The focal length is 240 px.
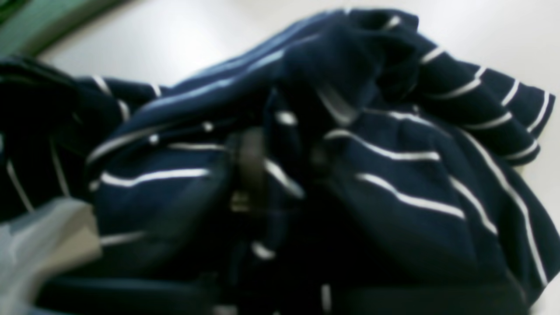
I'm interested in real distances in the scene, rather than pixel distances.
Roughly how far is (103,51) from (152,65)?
0.082 m

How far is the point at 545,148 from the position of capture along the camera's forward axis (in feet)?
0.526

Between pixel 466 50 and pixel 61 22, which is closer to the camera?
pixel 466 50

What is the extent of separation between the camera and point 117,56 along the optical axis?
278 mm

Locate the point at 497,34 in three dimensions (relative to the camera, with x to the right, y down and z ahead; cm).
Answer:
(19.2, -10.9, 20.9)

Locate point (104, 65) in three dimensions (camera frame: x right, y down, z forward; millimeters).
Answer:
(-203, -106, 274)

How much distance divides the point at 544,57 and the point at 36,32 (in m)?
0.564

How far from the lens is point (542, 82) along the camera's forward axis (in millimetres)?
183

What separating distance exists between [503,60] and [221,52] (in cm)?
25.6

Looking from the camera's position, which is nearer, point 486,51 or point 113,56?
point 486,51

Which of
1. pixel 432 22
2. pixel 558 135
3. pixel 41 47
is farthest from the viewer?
pixel 41 47

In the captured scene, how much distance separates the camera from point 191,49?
263mm

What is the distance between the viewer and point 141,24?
0.299 meters

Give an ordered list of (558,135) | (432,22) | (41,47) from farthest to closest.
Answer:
(41,47) > (432,22) > (558,135)

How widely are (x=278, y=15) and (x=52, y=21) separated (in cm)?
31.4

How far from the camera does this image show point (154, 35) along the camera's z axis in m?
0.285

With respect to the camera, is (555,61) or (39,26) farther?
(39,26)

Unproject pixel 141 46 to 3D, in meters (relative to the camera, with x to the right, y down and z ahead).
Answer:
(-0.162, -0.130, 0.279)

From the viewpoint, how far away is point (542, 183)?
152 millimetres

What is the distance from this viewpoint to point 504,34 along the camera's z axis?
208 mm

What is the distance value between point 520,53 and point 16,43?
0.568m

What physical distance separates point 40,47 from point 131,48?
0.148m

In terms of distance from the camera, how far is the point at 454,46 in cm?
21.0
